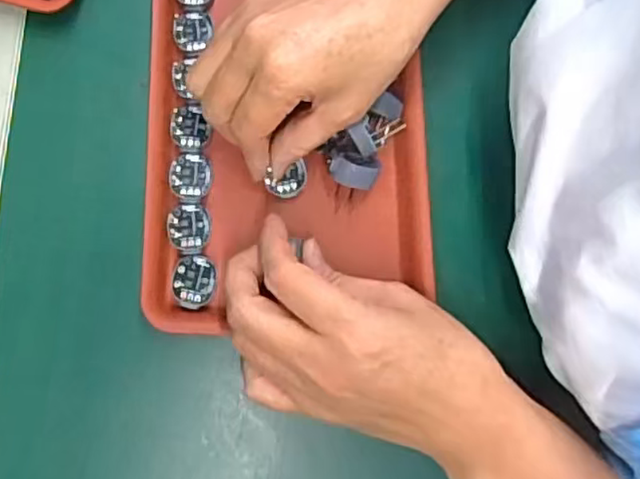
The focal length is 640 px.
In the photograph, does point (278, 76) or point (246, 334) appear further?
point (246, 334)

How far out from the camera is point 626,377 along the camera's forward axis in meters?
0.288

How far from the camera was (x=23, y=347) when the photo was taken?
0.354 m

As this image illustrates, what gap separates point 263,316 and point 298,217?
0.270 feet

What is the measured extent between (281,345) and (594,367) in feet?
0.420

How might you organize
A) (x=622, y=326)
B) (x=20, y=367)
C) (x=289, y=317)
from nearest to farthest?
(x=622, y=326)
(x=289, y=317)
(x=20, y=367)

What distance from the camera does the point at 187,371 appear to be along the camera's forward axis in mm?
371

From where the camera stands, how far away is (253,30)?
0.964 ft

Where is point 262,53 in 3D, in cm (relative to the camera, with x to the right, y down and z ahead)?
(-2.7, -8.7, 28.9)

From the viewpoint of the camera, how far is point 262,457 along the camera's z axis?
37.2cm

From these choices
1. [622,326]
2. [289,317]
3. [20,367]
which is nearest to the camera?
[622,326]

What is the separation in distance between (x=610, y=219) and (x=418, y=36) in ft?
0.366

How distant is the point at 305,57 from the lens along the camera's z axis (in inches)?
11.32

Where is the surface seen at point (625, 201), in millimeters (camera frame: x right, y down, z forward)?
(114, -18, 277)

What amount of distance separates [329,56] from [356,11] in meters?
0.026

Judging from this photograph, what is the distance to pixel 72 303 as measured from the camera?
0.365 metres

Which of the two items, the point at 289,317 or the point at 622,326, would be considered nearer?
the point at 622,326

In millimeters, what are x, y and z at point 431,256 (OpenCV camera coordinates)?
(59, 6, 391)

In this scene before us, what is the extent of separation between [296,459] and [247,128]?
0.597ft

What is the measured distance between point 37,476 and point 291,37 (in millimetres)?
272

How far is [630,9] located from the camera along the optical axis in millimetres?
265

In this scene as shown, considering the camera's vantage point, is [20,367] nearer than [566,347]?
No

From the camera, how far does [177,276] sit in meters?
0.359
